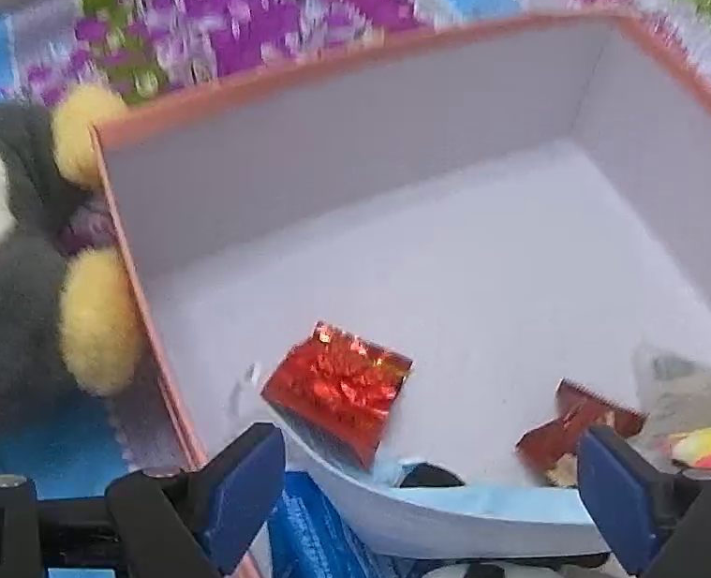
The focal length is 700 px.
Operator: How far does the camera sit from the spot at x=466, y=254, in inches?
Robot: Around 16.0 in
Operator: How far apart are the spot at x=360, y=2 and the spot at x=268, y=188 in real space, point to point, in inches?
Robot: Around 8.8 in
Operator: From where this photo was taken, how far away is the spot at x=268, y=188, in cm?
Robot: Around 36.9 cm
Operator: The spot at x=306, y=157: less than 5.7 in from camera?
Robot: No
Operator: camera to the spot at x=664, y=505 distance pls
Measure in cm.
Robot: Around 9.5 cm
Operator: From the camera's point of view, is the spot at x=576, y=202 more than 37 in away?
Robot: No
